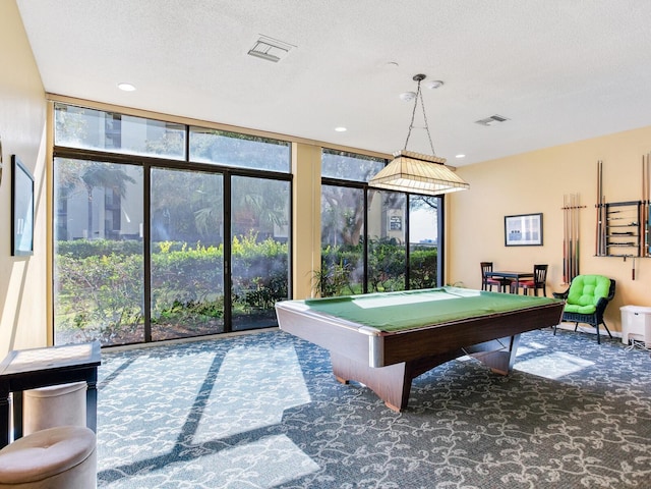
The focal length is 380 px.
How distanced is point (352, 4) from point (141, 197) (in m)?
3.64

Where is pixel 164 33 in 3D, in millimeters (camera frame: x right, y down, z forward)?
(-1296, -1697, 3057)

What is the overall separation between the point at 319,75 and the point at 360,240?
3.58 m

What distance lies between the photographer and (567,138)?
5863mm

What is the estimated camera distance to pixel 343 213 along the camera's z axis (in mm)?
6746

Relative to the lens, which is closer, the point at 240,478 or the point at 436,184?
the point at 240,478

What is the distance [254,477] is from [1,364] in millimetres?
1529

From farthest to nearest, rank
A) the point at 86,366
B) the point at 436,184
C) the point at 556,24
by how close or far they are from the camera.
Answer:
the point at 436,184 → the point at 556,24 → the point at 86,366

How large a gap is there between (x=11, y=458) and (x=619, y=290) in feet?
22.5

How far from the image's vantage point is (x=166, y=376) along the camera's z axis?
12.6ft

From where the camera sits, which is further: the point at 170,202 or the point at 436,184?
the point at 170,202

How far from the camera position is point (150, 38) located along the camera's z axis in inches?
123

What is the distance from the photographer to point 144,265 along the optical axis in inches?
197

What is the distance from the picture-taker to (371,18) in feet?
9.40

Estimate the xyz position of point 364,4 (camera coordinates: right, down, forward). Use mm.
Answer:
(278, -1702, 2701)

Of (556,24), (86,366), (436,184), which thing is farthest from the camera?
(436,184)

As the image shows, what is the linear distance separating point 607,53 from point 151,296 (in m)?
5.60

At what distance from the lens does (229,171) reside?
5594mm

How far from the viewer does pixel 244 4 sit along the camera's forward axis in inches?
106

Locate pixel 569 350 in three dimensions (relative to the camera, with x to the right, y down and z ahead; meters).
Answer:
(3.05, 1.33, 4.75)

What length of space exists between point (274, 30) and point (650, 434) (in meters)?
4.04

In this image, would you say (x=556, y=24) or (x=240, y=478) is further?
(x=556, y=24)

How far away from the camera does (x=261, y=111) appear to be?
4848 mm
